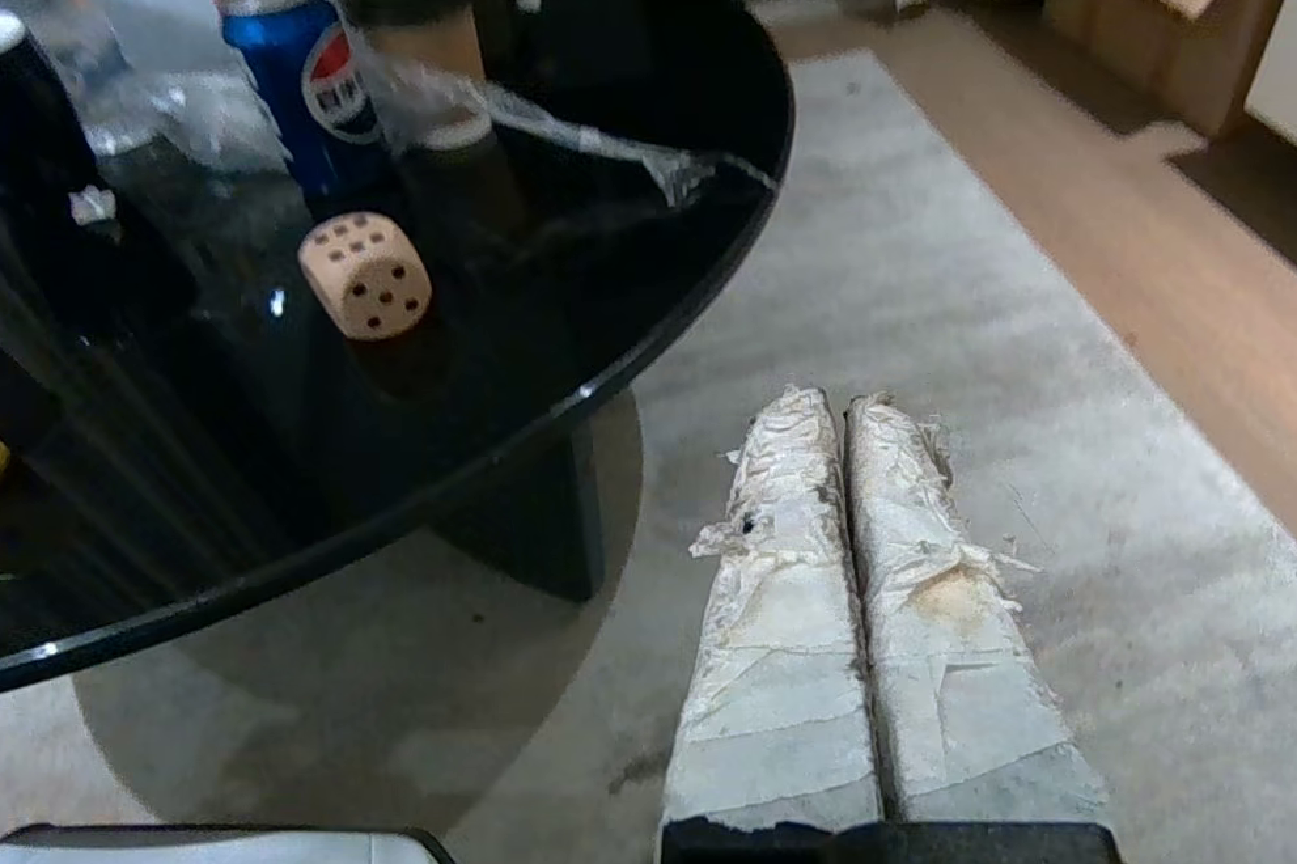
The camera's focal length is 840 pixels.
* **the beige die grasp width:** 5.5 cm
* **the beige die z-depth:** 43.4 cm
